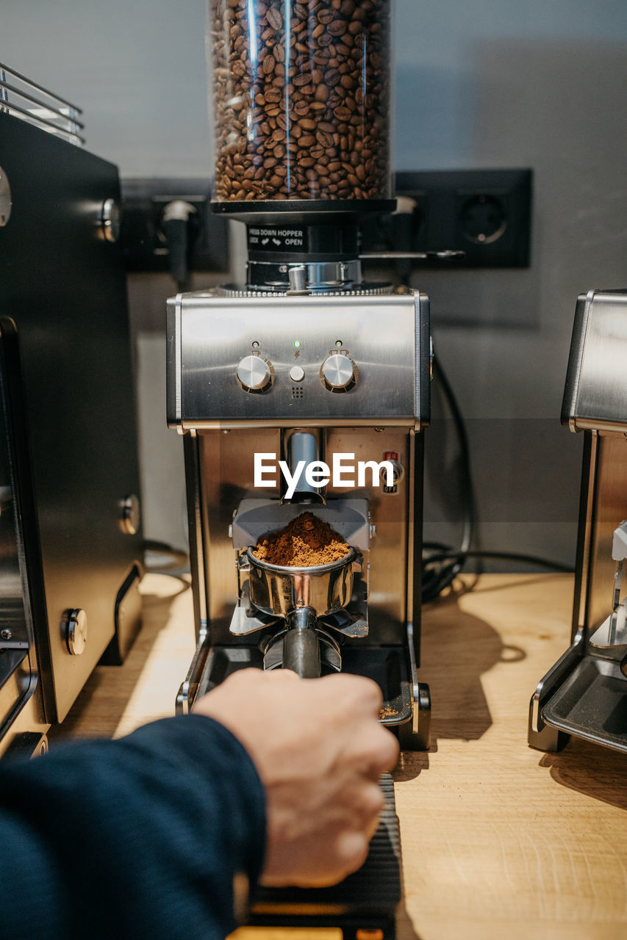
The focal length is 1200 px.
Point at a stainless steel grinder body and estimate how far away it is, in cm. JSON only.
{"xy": [345, 429], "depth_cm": 74.8}
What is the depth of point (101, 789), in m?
0.47
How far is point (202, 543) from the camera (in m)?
0.78
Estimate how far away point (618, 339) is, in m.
0.69
